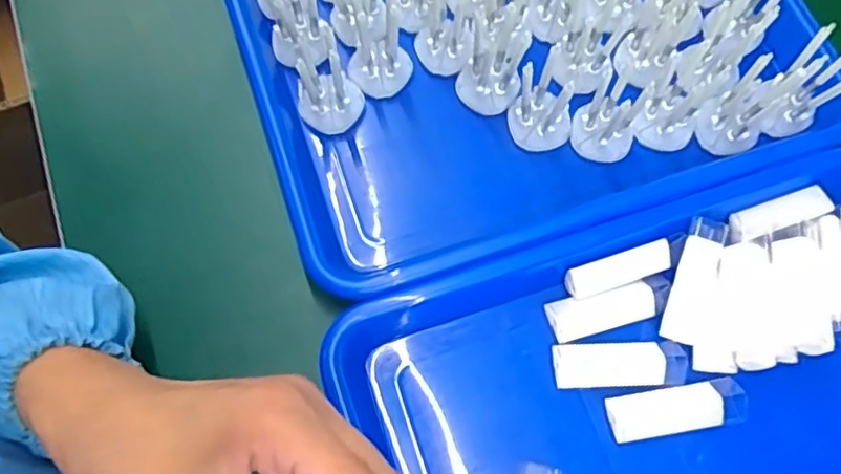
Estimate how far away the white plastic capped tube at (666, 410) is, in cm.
33.2
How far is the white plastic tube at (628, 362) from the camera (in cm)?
34.1
